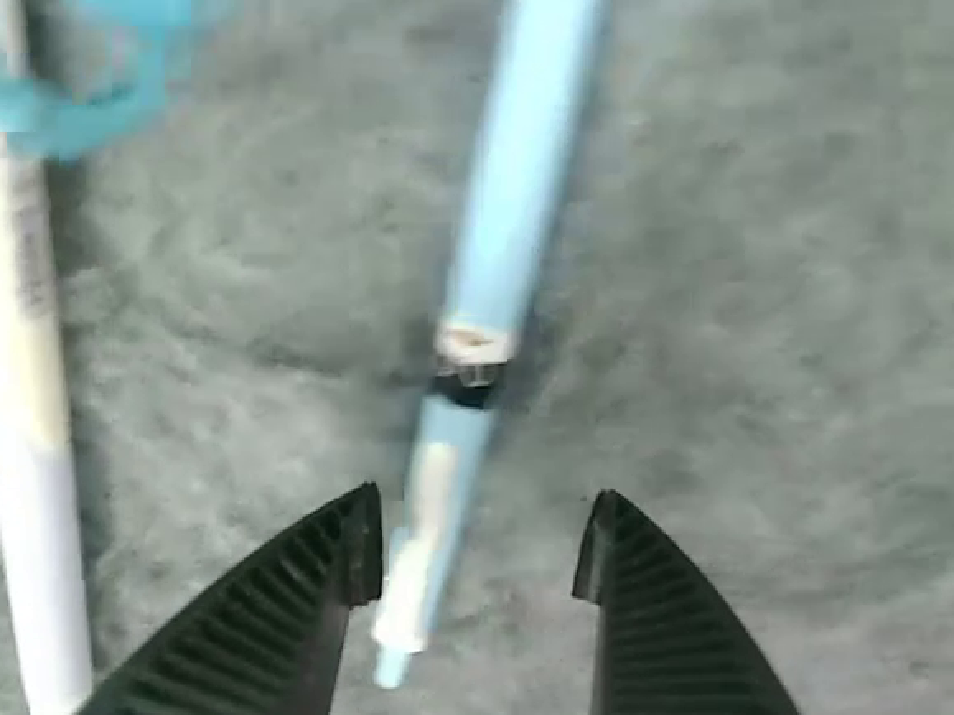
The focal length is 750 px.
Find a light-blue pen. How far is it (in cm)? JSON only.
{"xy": [486, 280], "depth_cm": 11.3}
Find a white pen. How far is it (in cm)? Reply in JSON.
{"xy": [5, 364], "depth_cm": 12.1}
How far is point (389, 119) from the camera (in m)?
0.109
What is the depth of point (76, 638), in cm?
14.9
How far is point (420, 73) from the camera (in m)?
0.106
